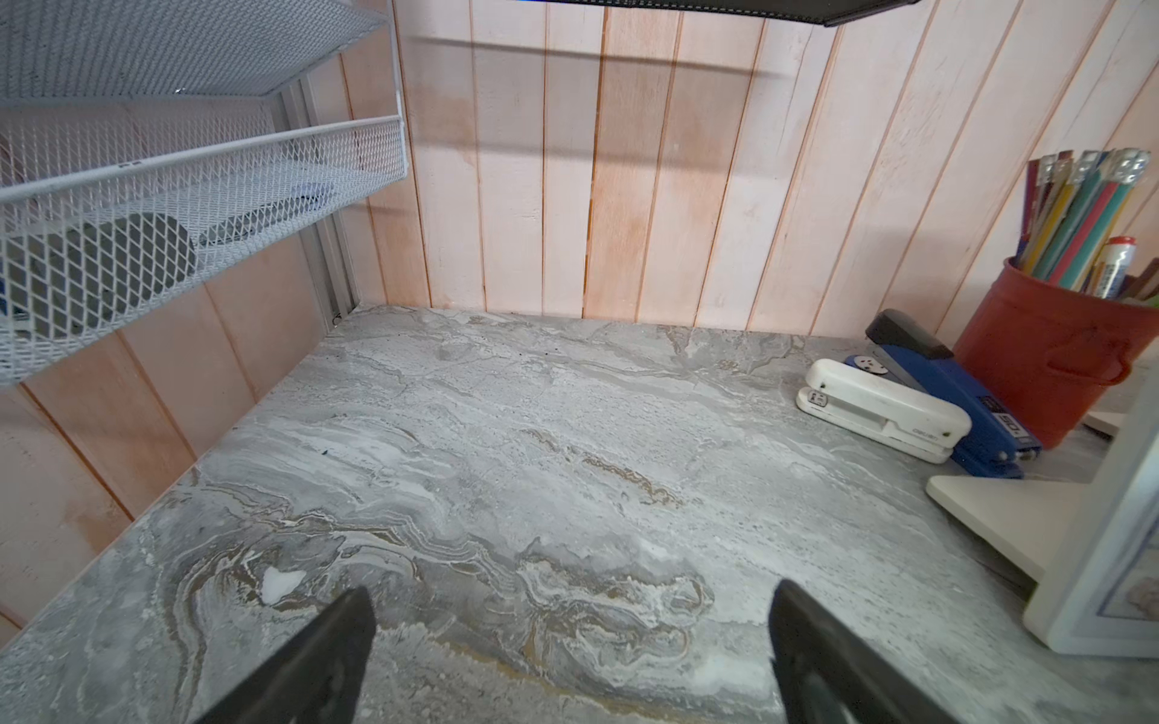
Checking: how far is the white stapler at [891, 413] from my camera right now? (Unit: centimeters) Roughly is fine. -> 30 centimeters
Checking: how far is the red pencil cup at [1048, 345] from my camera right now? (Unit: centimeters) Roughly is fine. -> 29 centimeters
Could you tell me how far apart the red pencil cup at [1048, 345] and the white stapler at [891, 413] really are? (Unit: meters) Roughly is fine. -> 0.11 meters
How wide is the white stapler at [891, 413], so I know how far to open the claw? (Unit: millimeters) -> 43 millimeters
